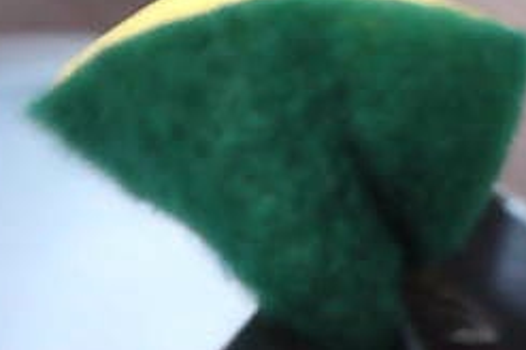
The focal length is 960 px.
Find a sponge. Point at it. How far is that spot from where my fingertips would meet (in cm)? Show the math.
Where the fingertips would meet: pixel (359, 272), depth ≈ 13.4 cm
Sponge: pixel (322, 120), depth ≈ 10.6 cm
Ahead = object depth - fingertip depth = 10.6 - 13.4 = -2.8 cm
Right of the fingertips ≈ -0.4 cm
Down from the fingertips ≈ -2.2 cm
Total distance = √(ahead² + right² + down²) = √((-2.8)² + (-0.4)² + (-2.2)²) = 3.6 cm
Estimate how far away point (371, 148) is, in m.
0.109
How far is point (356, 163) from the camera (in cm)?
11.0
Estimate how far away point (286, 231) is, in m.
0.104
